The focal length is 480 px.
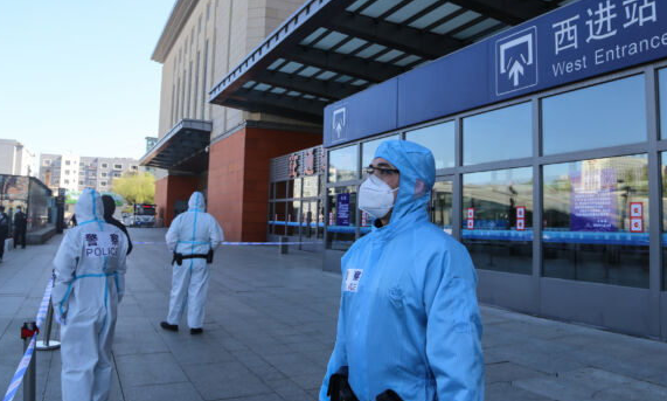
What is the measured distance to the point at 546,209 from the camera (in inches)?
295

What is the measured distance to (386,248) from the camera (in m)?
1.79

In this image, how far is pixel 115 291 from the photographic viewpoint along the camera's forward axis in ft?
13.5

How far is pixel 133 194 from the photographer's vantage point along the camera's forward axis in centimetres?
8157

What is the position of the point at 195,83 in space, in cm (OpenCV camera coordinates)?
(-1110, -946, 3950)

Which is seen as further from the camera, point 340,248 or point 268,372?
point 340,248

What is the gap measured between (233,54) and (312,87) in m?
9.22

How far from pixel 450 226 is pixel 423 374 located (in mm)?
7942

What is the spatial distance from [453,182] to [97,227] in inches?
265

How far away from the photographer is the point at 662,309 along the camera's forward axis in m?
5.73

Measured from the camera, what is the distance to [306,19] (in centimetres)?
1367

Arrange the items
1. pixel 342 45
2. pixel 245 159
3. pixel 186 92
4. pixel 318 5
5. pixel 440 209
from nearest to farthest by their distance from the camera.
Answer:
pixel 440 209 → pixel 318 5 → pixel 342 45 → pixel 245 159 → pixel 186 92

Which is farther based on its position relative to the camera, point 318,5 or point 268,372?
point 318,5

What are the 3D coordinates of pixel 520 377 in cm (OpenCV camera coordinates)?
(181, 170, 459)

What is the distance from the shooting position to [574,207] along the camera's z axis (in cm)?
709

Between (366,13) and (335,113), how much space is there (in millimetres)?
2915

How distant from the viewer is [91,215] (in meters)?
4.12

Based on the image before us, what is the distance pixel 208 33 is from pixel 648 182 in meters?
34.8

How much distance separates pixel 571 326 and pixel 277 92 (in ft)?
59.4

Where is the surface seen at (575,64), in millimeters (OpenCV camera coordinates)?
(3546, -1987, 6879)

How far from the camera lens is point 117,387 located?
4.41 meters

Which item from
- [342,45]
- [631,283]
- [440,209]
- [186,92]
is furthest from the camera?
[186,92]

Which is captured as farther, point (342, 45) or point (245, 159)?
point (245, 159)
